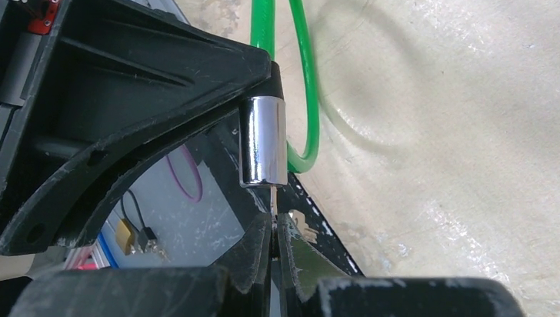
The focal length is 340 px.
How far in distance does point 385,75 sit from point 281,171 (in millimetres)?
218

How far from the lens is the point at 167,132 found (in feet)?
0.484

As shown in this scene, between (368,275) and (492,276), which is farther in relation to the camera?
(368,275)

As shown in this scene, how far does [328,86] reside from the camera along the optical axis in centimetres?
35.8

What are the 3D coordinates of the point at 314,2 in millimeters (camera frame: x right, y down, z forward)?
(37, -168, 362)

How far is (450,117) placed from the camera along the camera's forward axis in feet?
0.936

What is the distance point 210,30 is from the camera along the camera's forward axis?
0.471 m

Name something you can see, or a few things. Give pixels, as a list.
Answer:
- small silver key (274, 199)

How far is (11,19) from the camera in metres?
0.114

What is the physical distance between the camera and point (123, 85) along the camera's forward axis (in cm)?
13.3

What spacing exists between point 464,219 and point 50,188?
0.295 m

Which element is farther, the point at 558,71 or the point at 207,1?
the point at 207,1

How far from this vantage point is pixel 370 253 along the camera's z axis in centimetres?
34.0

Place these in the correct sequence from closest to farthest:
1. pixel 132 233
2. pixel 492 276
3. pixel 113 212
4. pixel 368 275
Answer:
pixel 492 276 < pixel 368 275 < pixel 132 233 < pixel 113 212

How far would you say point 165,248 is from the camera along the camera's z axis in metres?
0.570

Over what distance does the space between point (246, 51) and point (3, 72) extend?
0.289 feet

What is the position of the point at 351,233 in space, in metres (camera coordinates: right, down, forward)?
(0.075, 0.079, 0.353)

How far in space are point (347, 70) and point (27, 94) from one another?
285 mm
